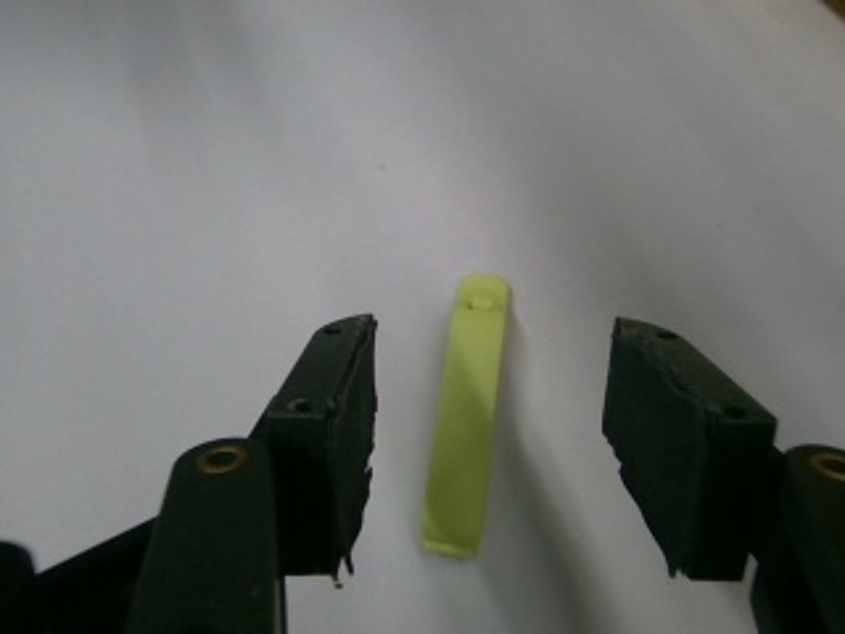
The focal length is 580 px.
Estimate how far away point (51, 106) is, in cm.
19.4
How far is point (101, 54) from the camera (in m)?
0.201
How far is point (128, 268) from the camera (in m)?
0.167
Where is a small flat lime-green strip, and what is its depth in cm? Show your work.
Position in the image: (468, 421)
Opposite edges: (448, 554), (485, 276)
Span in the image = sqrt((485 - 448)**2 + (554 - 276)**2) = 280 px
Real span ~ 6.7 cm
Distance from the camera = focal length * real span / span in the image = 580 * 6.7 / 280 = 13.9 cm
